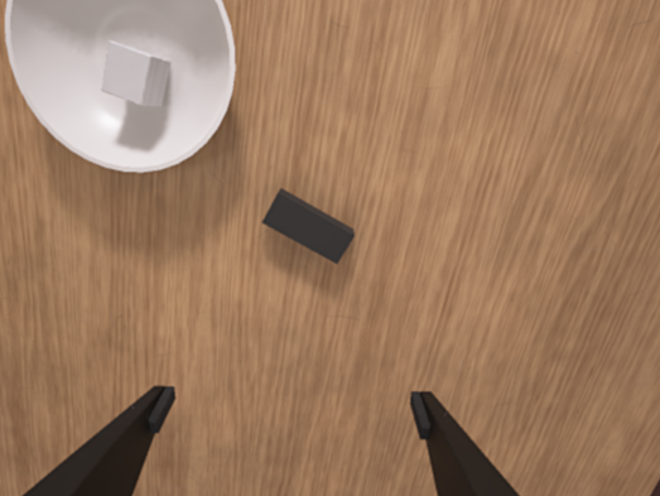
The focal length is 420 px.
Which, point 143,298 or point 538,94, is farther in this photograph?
point 143,298

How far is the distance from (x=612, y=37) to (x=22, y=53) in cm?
36.3

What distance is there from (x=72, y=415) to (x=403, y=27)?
1.362 ft

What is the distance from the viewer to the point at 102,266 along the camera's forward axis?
1.070 ft

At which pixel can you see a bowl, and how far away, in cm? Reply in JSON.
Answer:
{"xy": [135, 14], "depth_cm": 27.0}

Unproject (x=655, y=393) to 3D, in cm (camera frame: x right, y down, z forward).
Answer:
(27.1, 12.2, 36.2)

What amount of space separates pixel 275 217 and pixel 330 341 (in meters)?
0.117

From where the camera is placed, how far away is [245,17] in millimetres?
275

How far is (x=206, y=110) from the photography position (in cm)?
27.6

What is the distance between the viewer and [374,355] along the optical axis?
0.351 meters

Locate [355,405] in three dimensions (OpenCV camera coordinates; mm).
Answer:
(21, 138, 366)

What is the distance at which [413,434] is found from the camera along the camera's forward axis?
376 mm

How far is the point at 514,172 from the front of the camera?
1.003 ft

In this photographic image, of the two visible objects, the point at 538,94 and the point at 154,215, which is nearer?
the point at 538,94

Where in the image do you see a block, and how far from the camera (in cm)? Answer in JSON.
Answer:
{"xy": [308, 226], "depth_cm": 29.8}

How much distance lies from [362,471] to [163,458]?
0.615 feet

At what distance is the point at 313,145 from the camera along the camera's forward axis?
0.299m

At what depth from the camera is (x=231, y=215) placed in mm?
314

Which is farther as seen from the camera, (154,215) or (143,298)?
(143,298)
